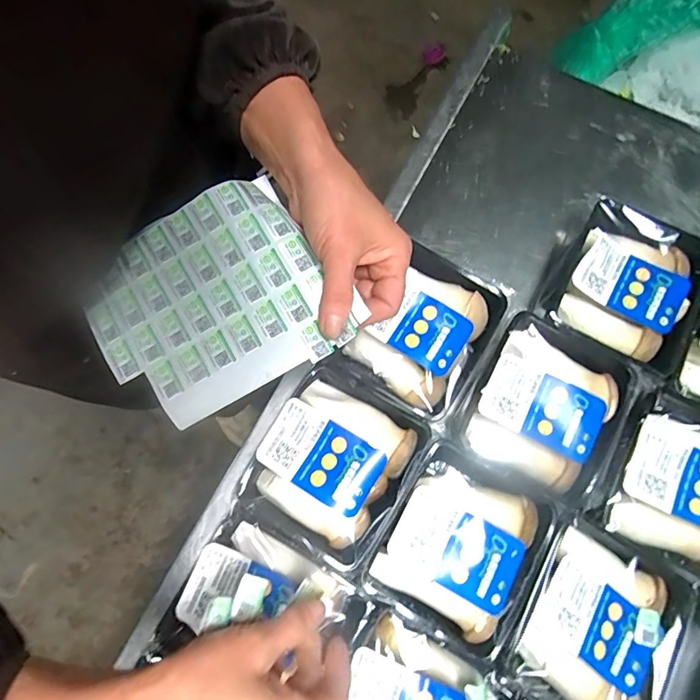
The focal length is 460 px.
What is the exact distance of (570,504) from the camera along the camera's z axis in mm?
384

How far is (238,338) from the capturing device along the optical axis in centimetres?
31.3

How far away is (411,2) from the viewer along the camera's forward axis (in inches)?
60.31

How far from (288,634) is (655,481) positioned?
0.314m

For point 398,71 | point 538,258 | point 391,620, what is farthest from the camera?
point 398,71

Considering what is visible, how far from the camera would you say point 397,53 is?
1.493 meters

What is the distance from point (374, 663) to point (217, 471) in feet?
3.052

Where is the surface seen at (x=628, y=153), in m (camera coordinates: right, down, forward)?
(0.304, -0.215, 0.506)

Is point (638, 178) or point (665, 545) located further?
point (638, 178)

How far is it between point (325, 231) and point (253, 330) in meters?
0.083

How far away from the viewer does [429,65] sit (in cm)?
141.5

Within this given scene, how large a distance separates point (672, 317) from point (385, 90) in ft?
4.382

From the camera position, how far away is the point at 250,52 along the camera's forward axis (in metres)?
0.293

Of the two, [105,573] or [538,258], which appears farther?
[105,573]

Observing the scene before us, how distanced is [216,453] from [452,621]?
0.954 metres

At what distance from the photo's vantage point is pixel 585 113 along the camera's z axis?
528mm

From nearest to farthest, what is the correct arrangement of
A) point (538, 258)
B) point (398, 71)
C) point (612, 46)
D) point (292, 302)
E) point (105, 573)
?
point (292, 302)
point (538, 258)
point (612, 46)
point (105, 573)
point (398, 71)

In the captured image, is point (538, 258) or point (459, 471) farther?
point (538, 258)

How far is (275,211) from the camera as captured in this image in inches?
12.67

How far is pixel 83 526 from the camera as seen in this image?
1202mm

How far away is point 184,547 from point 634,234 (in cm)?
49.6

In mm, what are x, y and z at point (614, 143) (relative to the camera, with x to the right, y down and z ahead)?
(292, -228, 511)

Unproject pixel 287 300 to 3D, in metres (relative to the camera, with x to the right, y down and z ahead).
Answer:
(-0.042, -0.033, 0.313)
